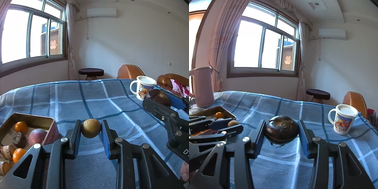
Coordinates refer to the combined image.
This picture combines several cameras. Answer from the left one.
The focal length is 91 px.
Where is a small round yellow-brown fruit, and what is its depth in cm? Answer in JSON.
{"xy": [91, 128], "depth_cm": 10.5}
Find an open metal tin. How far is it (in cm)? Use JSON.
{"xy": [33, 119], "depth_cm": 19.6}
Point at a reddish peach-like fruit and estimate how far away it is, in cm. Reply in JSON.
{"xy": [37, 136], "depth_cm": 13.4}
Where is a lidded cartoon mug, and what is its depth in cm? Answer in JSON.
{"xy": [143, 89], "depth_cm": 34.4}
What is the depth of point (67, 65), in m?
2.28
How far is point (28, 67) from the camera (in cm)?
106.3
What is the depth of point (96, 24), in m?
1.87
